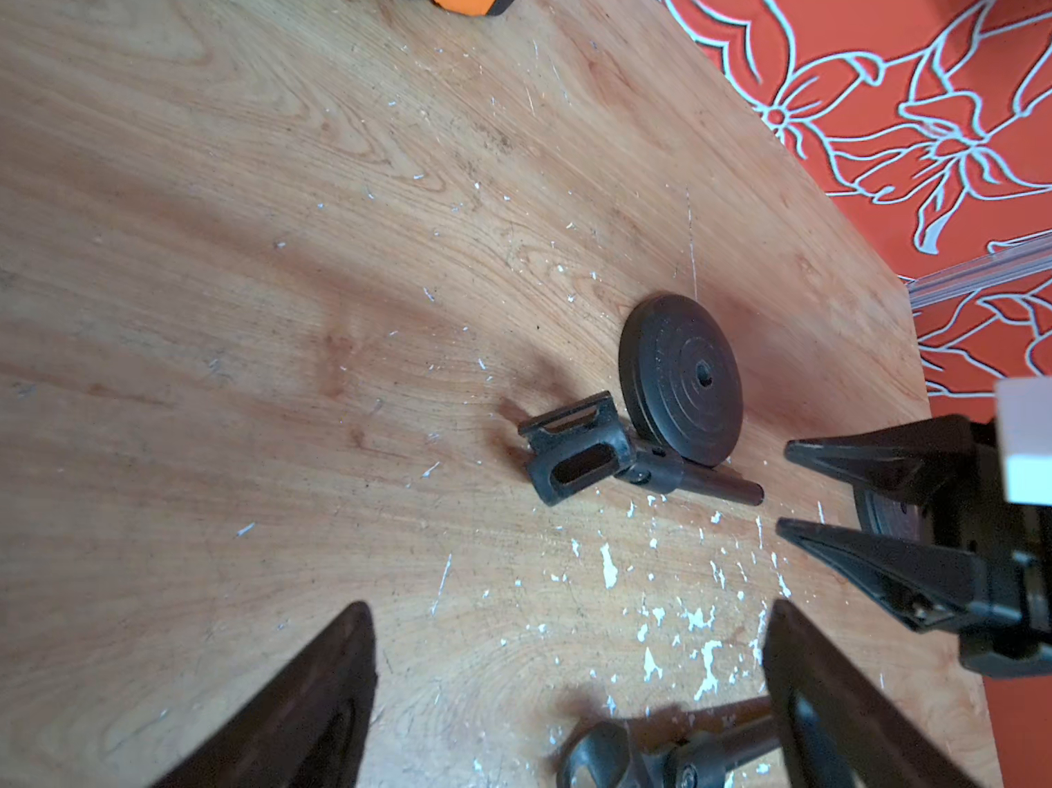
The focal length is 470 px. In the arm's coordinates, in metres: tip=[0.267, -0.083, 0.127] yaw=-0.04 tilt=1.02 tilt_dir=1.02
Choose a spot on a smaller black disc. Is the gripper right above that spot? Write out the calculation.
Smaller black disc: at (678, 363)
Where the gripper would land: (383, 590)
Error right in the picture ≈ 0.165 m
Error up in the picture ≈ 0.120 m
Picture right, in the arm's axes = (cos(yaw), sin(yaw)) = (cos(-0.04), sin(-0.04)) = (0.999, -0.040)
Picture up, in the arm's axes = (-sin(yaw), cos(yaw)) = (0.040, 0.999)
Move = error right × picture right + error up × picture up = 0.165 × (0.999, -0.040) + 0.120 × (0.040, 0.999) = (0.170, 0.113) m
Target = tip + move = (0.267, -0.083) + (0.170, 0.113) = (0.437, 0.030) m
Distance to move = √(0.170² + 0.113²) = 0.204 m
Lined up (within 0.02 m)? 0.204 ≥ 0.02, so no
